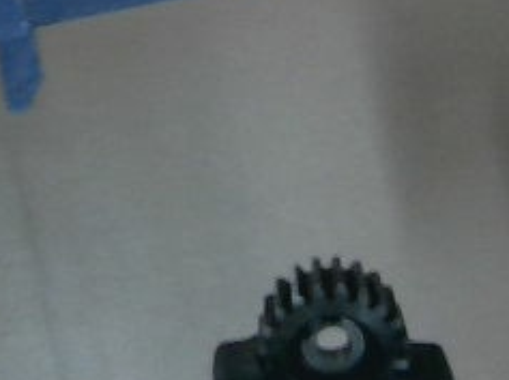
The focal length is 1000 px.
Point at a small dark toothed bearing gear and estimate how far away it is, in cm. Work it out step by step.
Location: (333, 338)
Edge pixels: (261, 348), (404, 332)
Size in the image = sqrt((404 - 261)^2 + (348 - 332)^2) = 144 px
Actual size: about 2.3 cm
Depth = focal length * actual size / size in the image = 1000 * 2.3 / 144 = 16.0 cm
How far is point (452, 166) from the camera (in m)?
0.215
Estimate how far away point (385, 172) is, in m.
0.217
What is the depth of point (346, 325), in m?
0.158
